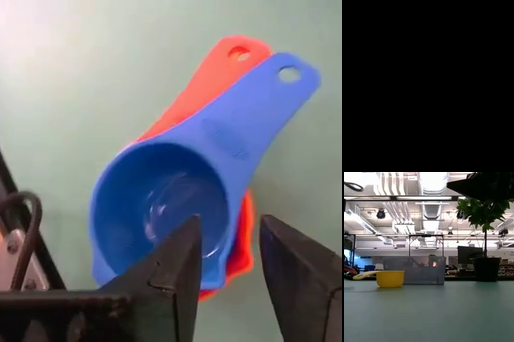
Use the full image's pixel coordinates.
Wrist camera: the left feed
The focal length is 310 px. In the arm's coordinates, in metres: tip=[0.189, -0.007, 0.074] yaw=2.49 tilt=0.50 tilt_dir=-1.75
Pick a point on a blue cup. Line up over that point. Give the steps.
Blue cup: at (158, 203)
Where the gripper would land: (243, 221)
Gap right in the image ≈ -0.045 m
Gap up in the image ≈ 0.008 m
Image right, in the arm's axes = (cos(yaw), sin(yaw)) = (cos(2.49), sin(2.49)) = (-0.795, 0.606)
Image up, in the arm's axes = (-sin(yaw), cos(yaw)) = (-0.606, -0.795)
Move = gap right · image right + gap up · image up = -0.045 · (-0.795, 0.606) + 0.008 · (-0.606, -0.795) = (0.031, -0.034) m
Target = tip + move = (0.189, -0.007) + (0.031, -0.034) = (0.220, -0.041) m
Distance to move = √(0.031² + (-0.034)²) = 0.046 m
Lined up already (within 0.02 m)? 0.046 ≥ 0.02, so no
